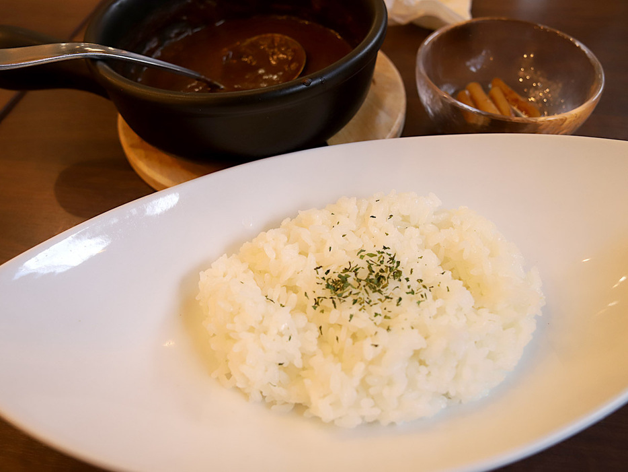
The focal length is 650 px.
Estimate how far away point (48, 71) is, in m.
0.320
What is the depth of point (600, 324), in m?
0.263
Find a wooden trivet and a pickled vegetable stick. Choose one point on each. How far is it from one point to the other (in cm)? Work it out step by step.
Wooden trivet: pixel (360, 128), depth ~ 35.1 cm
Pickled vegetable stick: pixel (516, 99), depth ~ 35.9 cm
Offset across the image ~ 8.8 cm
Depth offset = 35.9 - 35.1 = 0.8 cm
Distance = sqrt(offset across the image**2 + depth offset**2) = sqrt(8.8**2 + 0.8**2) = 8.8 cm
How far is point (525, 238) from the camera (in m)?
0.294
